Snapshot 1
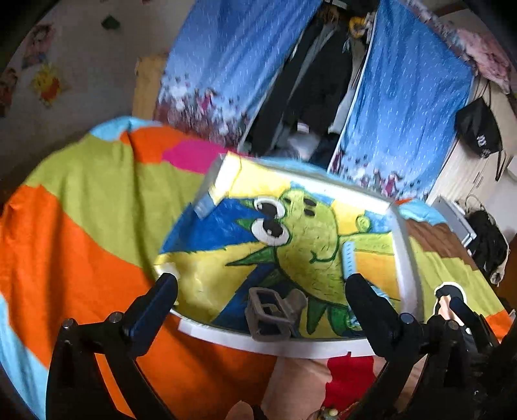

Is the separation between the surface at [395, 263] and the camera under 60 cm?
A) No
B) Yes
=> B
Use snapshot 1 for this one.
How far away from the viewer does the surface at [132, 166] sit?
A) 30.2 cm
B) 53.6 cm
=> A
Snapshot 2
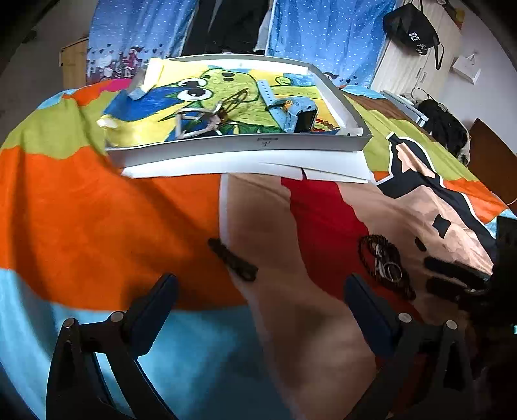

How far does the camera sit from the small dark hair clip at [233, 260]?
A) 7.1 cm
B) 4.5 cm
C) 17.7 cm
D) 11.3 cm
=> C
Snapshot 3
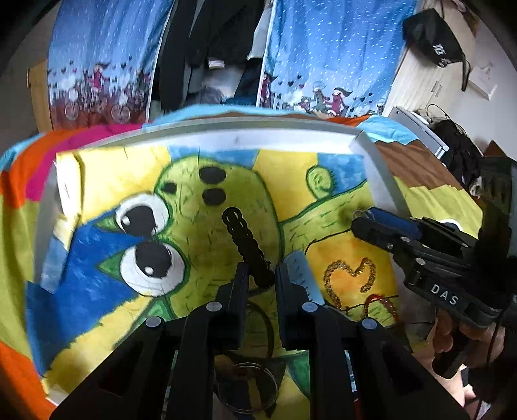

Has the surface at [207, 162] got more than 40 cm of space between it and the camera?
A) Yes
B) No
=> B
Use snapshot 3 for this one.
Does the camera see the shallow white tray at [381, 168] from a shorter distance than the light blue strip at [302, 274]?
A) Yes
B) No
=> B
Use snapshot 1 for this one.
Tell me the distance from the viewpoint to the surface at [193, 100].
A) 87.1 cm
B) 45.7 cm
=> A
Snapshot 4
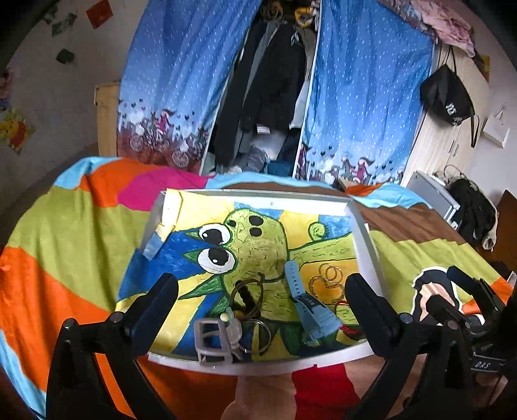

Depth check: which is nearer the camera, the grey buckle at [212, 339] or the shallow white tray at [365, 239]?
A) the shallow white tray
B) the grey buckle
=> B
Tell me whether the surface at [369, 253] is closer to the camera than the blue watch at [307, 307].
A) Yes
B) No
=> B
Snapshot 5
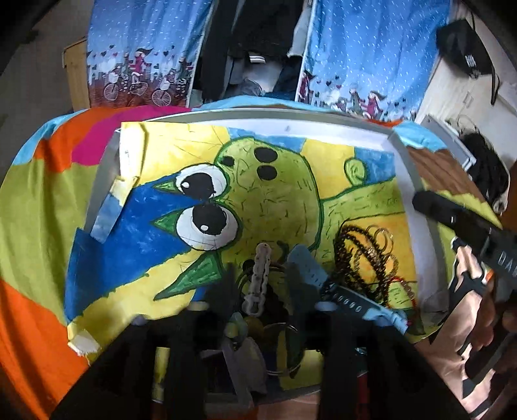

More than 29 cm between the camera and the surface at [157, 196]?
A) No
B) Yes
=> A
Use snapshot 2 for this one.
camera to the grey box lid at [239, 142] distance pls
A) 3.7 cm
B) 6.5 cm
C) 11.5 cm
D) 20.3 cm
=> D
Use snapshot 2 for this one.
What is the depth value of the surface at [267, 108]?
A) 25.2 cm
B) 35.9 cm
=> A
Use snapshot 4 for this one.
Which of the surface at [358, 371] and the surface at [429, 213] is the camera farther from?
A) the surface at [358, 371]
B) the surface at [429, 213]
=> B
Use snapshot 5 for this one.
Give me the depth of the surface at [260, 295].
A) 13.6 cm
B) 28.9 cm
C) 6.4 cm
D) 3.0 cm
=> A
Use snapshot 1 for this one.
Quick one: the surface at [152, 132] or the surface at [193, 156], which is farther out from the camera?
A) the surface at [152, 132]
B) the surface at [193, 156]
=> A
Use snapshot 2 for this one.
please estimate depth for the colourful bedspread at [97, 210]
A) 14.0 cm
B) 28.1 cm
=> A
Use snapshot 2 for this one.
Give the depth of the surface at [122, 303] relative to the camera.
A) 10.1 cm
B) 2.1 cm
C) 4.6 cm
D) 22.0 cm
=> A
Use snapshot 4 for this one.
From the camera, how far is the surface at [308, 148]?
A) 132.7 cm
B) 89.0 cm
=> B
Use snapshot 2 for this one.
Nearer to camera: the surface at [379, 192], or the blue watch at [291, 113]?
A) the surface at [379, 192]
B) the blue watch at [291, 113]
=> B
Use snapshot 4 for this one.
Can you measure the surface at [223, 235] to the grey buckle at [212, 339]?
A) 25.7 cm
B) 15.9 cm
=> B
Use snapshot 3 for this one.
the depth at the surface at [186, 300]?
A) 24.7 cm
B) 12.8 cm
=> B
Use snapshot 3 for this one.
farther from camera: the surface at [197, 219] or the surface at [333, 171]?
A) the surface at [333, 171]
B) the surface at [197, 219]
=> A
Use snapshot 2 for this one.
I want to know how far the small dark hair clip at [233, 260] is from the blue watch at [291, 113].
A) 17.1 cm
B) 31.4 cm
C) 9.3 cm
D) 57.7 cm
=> A
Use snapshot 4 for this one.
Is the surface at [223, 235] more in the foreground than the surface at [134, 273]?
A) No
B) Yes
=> A
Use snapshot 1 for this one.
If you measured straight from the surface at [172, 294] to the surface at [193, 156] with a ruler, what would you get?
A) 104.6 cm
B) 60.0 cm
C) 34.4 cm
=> C
